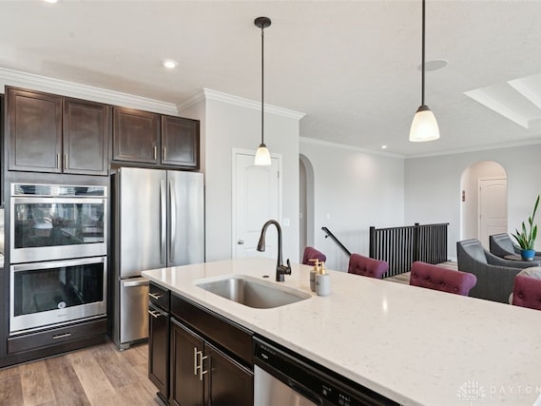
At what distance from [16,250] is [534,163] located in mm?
8683

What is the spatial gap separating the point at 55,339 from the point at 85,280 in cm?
58

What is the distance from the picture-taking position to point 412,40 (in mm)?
2624

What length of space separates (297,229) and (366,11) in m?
3.01

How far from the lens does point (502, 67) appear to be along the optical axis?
314cm

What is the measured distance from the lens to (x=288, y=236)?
4.63m

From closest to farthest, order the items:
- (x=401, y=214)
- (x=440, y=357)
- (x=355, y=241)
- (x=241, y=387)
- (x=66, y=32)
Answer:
(x=440, y=357) → (x=241, y=387) → (x=66, y=32) → (x=355, y=241) → (x=401, y=214)

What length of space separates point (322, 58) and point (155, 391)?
10.1 feet

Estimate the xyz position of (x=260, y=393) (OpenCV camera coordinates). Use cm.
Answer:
(-5, 82, 140)

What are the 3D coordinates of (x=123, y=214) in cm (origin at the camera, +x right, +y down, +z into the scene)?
(-143, 11, 311)

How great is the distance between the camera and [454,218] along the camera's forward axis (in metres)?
7.92

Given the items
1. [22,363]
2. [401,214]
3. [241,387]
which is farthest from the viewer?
[401,214]

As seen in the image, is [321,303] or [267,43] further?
[267,43]

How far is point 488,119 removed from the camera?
5.12 metres

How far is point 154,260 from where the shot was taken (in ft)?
10.8

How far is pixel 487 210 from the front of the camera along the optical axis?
8.53 meters

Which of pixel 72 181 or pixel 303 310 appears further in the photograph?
pixel 72 181

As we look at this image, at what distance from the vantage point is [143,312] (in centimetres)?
325

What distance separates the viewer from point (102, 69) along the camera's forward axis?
10.1 feet

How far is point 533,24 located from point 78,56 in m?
3.61

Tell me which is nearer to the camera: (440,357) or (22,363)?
(440,357)

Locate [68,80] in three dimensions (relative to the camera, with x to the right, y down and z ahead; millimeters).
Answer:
(-2125, -1292, 3352)

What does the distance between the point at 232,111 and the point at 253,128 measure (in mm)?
360
